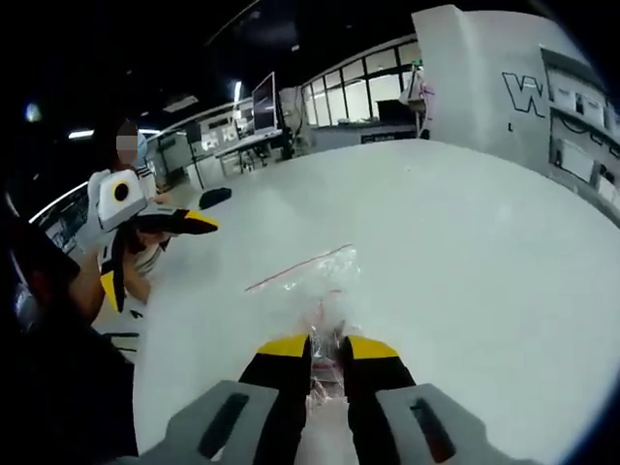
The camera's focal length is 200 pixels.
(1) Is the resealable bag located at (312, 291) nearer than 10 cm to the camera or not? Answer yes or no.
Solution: no
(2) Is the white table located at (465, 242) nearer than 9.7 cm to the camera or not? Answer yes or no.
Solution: no
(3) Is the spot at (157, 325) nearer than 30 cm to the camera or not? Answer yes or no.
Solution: yes
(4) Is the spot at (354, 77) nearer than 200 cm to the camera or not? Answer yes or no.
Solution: no
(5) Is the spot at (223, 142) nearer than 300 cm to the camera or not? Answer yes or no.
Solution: no
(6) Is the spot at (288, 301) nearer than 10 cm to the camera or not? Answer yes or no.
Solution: no
